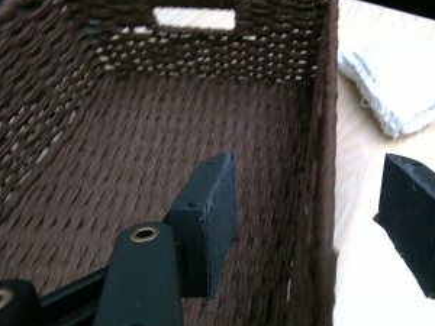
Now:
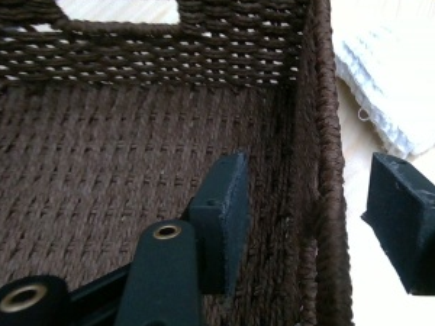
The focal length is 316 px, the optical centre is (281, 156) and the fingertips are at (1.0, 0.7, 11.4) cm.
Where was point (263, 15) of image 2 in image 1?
[293, 24]
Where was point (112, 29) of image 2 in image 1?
[187, 31]
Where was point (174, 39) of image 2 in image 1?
[229, 40]
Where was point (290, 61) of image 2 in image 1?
[311, 61]
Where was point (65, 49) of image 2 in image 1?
[152, 46]
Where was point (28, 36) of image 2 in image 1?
[129, 36]
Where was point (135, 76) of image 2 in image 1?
[196, 68]
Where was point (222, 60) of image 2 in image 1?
[261, 57]
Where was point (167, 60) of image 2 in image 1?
[221, 56]
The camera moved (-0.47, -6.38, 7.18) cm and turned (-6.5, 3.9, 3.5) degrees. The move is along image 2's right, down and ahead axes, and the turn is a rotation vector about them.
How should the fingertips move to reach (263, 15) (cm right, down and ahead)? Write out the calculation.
In image 1: (293, 24)
Lens distortion: small
With the camera's turn undone = (293, 24) rotated by (6.5, -3.9, -3.5) degrees = (262, -20)
Shift in y = -20 - 15 = -35 px
Pixels from centre = -20 - 156 = -176 px
Depth = (focal length * move down - pixels from centre * move ahead) / shift = (316 * (-6.38) - (-176) * 7.18) / (-35) = (-2016.08 - (-1263.68)) / (-35) = -752.4 / (-35) = 21.5 cm
Right of the camera = (x - centre x) * depth / focal length = (263 - 281) * 21.5 / 316 = -1.2 cm
Down from the camera = (y - centre y) * depth / focal length = (15 - 156) * 21.5 / 316 = -9.6 cm
Offset = (right, down, depth) - fingertips = (-1.2, -9.6, 21.5) - (1.0, 0.7, 11.4) = (-2.2, -10.3, 10.1) cm
Would closing now pinch that exact spot? no
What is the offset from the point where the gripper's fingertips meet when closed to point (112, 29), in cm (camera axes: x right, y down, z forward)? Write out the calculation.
In image 1: (187, 31)
Lens distortion: small
With the camera's turn undone = (187, 31) rotated by (6.5, -3.9, -3.5) degrees = (148, -9)
Shift in y = -9 - 29 = -38 px
Pixels from centre = -9 - 156 = -165 px
Depth = (focal length * move down - pixels from centre * move ahead) / shift = (316 * (-6.38) - (-165) * 7.18) / (-38) = (-2016.08 - (-1184.7)) / (-38) = -831.38 / (-38) = 21.9 cm
Right of the camera: about -11.9 cm
Down from the camera: about -8.9 cm
Offset = (right, down, depth) - fingertips = (-11.9, -8.9, 21.9) - (1.0, 0.7, 11.4) = (-12.9, -9.6, 10.5) cm
Would closing now pinch that exact spot? no
